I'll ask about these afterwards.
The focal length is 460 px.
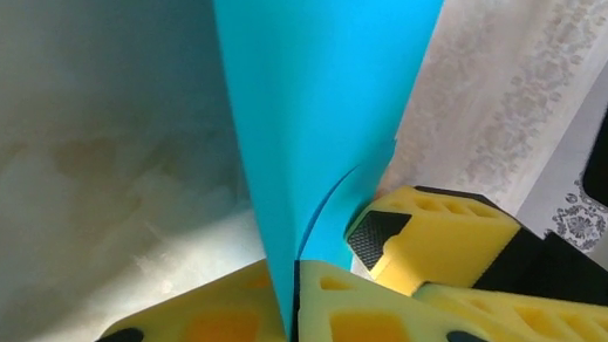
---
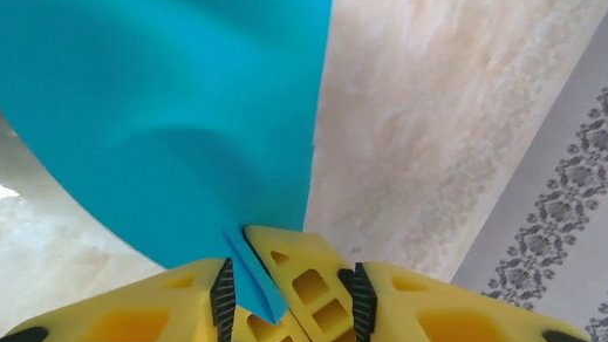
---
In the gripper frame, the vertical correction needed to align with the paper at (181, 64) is 3.3 cm up.
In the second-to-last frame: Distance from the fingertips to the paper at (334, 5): 5.6 cm.
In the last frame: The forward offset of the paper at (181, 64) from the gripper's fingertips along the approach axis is 3.9 cm.
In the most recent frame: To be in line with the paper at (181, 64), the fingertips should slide 2.8 cm to the left.
